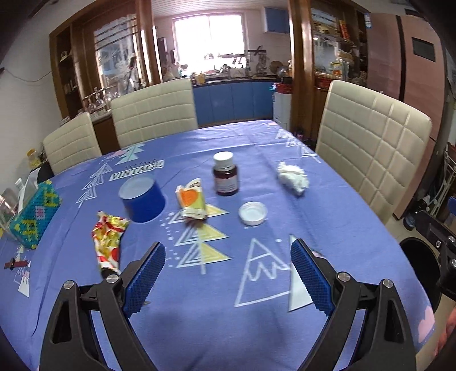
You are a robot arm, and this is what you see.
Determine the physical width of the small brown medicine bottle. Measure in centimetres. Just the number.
4.0
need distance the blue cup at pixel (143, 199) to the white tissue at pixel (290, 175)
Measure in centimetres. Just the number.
24.6
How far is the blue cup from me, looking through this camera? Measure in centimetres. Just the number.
25.8
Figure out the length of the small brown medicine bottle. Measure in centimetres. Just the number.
7.6
